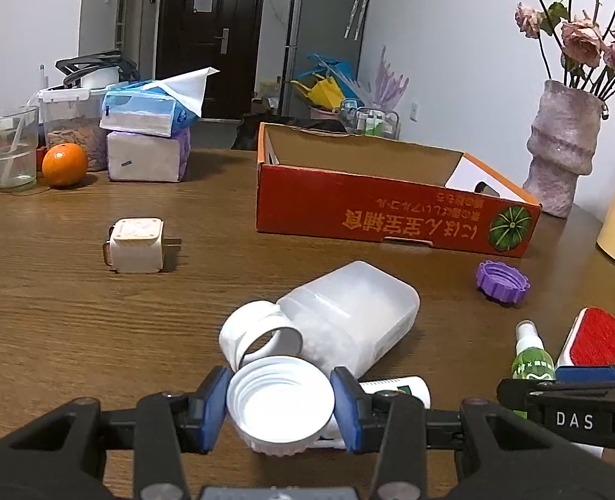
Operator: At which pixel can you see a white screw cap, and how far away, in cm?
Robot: [280, 403], 12.8 centimetres
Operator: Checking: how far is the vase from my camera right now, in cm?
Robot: 59.6 centimetres
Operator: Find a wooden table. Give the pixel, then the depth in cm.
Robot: [39, 326], 23.7 centimetres
